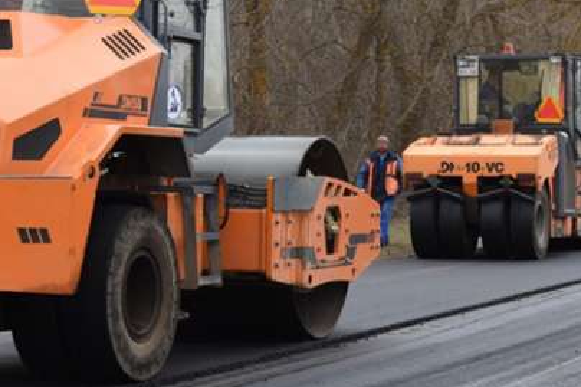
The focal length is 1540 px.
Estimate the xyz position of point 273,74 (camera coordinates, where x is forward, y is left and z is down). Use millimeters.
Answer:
(27385, 296, -2126)

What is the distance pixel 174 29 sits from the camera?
944cm

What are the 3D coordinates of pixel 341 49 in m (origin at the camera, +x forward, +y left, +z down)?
(29.67, -0.98, -2.77)

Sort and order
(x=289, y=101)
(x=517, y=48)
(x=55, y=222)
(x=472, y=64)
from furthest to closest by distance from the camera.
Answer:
(x=517, y=48), (x=289, y=101), (x=472, y=64), (x=55, y=222)

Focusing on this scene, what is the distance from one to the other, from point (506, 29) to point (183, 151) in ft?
80.8

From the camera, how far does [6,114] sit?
24.9 feet

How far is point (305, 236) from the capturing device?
33.1 feet

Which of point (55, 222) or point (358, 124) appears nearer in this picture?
point (55, 222)

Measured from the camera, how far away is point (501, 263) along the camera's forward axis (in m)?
18.7

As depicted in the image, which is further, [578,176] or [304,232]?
[578,176]

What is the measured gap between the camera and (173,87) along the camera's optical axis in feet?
30.6

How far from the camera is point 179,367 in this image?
9.26 m

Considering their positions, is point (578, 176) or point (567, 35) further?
point (567, 35)

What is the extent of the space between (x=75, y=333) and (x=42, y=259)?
32.8 inches

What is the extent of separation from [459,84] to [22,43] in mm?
13592

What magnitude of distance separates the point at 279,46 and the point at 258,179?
682 inches

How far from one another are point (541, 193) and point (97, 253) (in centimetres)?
1240

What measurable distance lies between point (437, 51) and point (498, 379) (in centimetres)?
2033

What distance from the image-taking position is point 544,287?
15.0 metres

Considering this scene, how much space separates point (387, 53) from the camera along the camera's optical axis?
95.1 ft

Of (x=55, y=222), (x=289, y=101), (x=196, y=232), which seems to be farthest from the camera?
(x=289, y=101)

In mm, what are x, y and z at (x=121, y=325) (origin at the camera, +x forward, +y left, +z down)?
(8157, 897, 702)

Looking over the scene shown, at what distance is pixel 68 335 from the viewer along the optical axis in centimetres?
816
